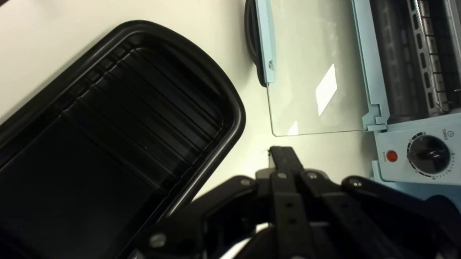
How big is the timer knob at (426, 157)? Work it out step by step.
Actual span ≈ 3.4 cm
Opposite edges: (418, 169), (440, 140)
Apparent span = sqrt((440 - 418)^2 + (169 - 140)^2) = 36 px
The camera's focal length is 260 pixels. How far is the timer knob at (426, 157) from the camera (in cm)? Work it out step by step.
Depth = focal length * actual span / apparent span = 260 * 3.4 / 36 = 24.6 cm
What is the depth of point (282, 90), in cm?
31.3
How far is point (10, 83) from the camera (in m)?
0.23
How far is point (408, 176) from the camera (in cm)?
27.4
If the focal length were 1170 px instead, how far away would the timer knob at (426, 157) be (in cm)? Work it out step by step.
Depth = focal length * actual span / apparent span = 1170 * 3.4 / 36 = 110.5 cm
